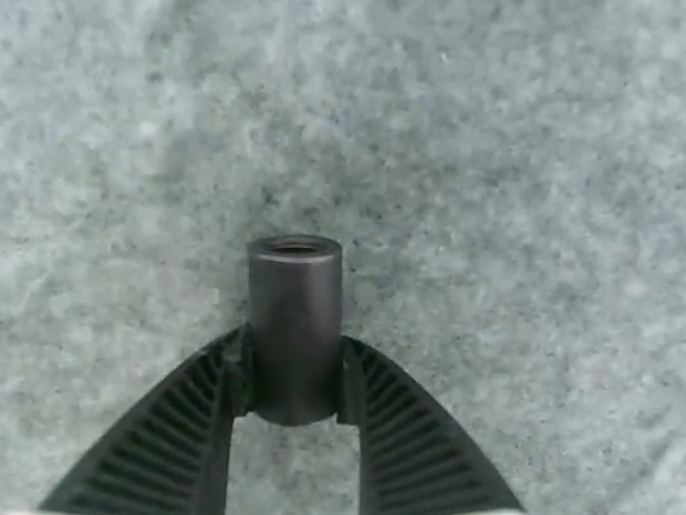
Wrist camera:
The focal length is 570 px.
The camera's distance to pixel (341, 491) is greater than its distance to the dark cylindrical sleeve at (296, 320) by 2.3 cm.
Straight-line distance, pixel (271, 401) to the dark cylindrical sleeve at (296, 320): 1.8 cm.
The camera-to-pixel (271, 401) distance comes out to 11.4 cm.
